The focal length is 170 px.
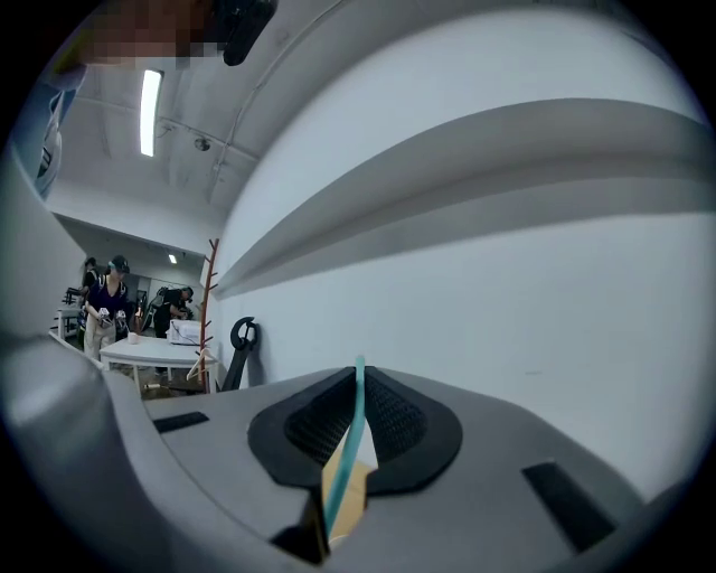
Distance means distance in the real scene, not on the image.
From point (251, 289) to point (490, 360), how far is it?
4.387 ft

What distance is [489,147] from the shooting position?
228 mm

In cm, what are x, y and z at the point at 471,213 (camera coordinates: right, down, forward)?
(24.7, -15.6, 31.7)

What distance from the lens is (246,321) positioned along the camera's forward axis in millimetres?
773

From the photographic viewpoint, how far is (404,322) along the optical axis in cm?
37.4

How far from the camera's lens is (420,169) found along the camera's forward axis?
320 millimetres

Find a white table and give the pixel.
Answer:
(147,350)

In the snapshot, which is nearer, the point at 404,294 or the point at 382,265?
the point at 404,294

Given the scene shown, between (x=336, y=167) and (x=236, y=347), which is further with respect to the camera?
(x=236, y=347)

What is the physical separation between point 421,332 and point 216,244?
1542mm

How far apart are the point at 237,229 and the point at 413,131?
1.497 meters

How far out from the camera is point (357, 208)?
1.560 ft

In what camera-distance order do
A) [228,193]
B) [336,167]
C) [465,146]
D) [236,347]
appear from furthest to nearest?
[228,193], [236,347], [336,167], [465,146]

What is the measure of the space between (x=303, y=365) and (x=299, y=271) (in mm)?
380

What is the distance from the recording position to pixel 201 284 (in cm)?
234.7

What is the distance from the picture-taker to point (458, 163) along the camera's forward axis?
28.8 centimetres

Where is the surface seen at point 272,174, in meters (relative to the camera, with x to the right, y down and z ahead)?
(-0.532, -0.670, 0.857)

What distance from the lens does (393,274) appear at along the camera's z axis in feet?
1.367
